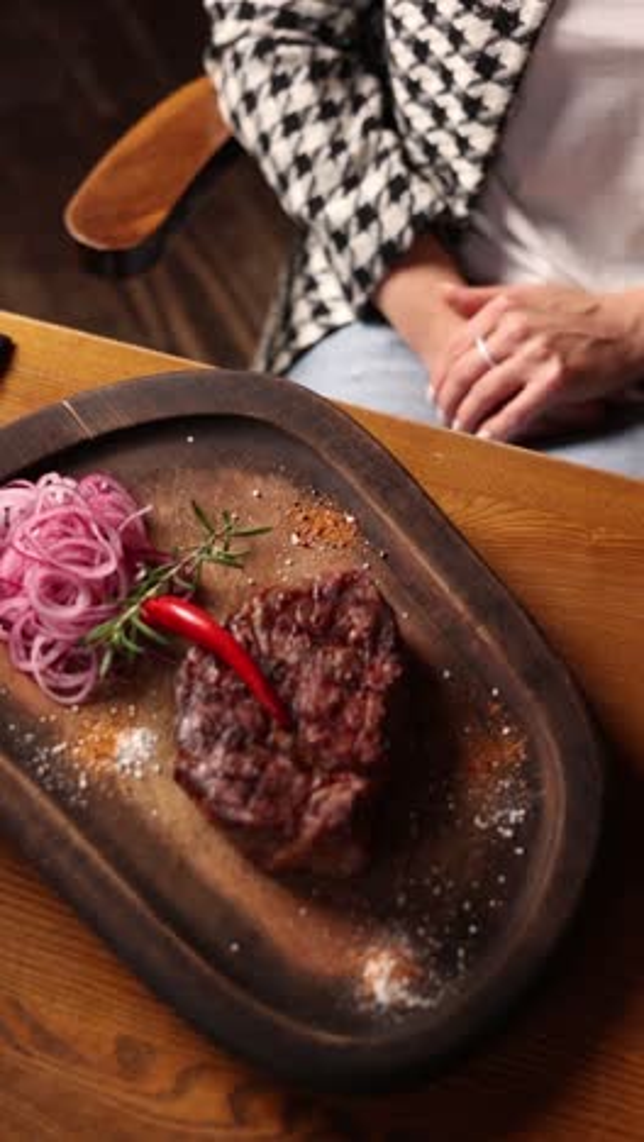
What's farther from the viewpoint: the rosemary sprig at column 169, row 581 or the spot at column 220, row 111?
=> The spot at column 220, row 111
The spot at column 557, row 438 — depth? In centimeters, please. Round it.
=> 105 centimeters
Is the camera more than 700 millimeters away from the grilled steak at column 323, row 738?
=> Yes
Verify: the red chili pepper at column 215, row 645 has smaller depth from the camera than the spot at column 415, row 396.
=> Yes
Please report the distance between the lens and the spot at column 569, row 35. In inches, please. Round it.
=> 38 inches
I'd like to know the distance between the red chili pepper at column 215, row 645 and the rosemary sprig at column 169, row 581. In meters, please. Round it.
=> 0.05 meters
